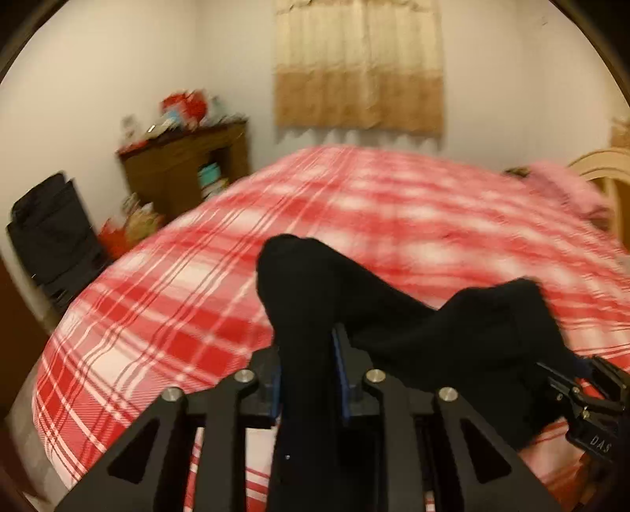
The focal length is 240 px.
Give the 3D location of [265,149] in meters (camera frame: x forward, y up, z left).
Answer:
(2.148, 1.180, 0.409)

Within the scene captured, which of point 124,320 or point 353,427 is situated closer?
point 353,427

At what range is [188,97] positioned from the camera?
1.534 m

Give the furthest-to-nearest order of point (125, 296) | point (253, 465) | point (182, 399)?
point (125, 296) → point (253, 465) → point (182, 399)

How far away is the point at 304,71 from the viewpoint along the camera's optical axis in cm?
155.8

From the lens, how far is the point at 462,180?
754mm

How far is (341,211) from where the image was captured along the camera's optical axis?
473mm

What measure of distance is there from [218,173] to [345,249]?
76.40 inches

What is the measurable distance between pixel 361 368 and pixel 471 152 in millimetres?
2295

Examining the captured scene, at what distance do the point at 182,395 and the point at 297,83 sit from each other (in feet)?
7.497

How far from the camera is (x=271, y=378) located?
80 millimetres

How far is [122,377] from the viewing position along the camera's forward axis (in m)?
0.166

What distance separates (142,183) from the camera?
4.533ft

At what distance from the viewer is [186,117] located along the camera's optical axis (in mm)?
1566

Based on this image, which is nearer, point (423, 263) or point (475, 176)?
point (423, 263)

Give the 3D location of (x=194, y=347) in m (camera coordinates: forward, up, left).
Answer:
(0.211, -0.077, 0.111)

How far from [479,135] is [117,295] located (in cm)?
241.9
